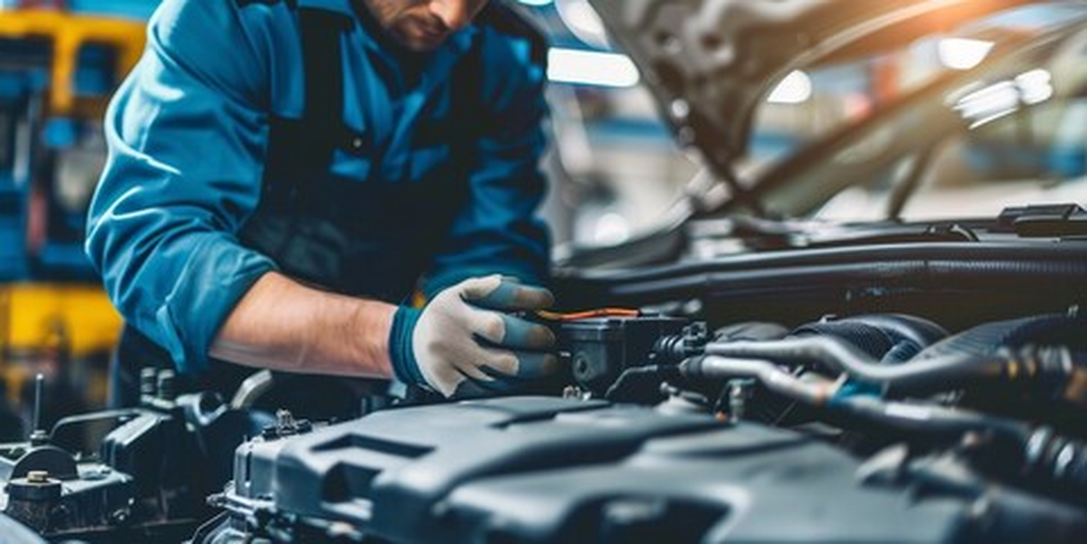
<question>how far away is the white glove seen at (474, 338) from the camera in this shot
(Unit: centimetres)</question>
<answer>around 188.1 centimetres</answer>
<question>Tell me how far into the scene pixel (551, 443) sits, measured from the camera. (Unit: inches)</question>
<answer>around 60.8 inches</answer>
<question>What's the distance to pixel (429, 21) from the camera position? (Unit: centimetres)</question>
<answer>around 223.0 centimetres</answer>
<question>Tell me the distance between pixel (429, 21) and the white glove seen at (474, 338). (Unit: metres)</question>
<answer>around 0.517 metres</answer>
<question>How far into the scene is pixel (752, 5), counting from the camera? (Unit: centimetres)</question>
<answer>around 270.6 centimetres</answer>
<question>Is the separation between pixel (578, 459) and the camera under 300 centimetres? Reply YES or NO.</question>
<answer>YES</answer>
